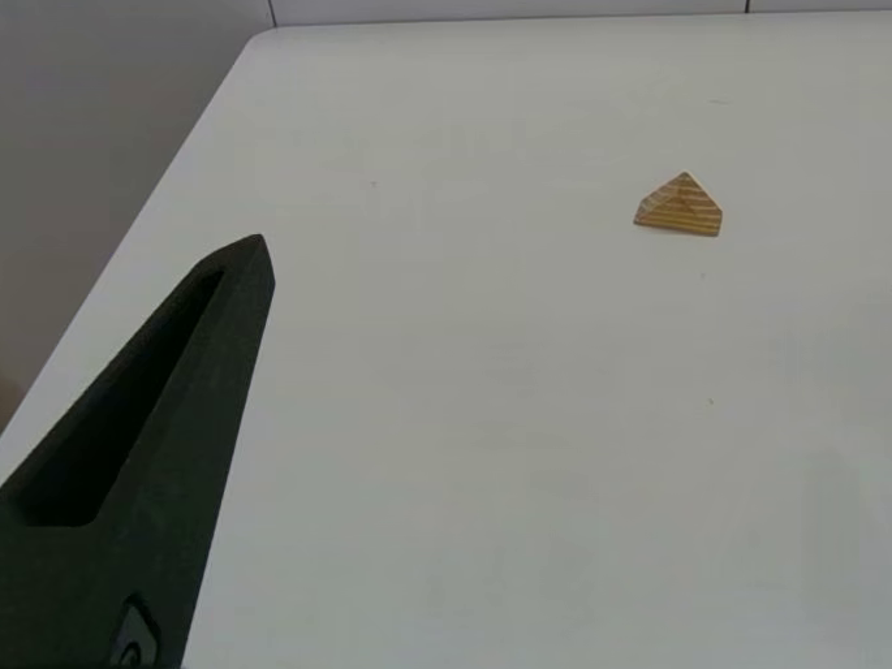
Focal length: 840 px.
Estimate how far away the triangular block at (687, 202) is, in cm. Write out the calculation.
Physical span ≈ 4.3 cm
Edge pixels: (645, 196), (720, 208)
Span in pixels = √((720 − 645)² + (208 − 196)²) = 76 px
Distance from the camera = focal length × physical span / span in pixels = 840 × 4.3 / 76 = 47.5 cm
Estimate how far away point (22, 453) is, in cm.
36.0
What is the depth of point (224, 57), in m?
0.731
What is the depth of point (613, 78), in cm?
62.2
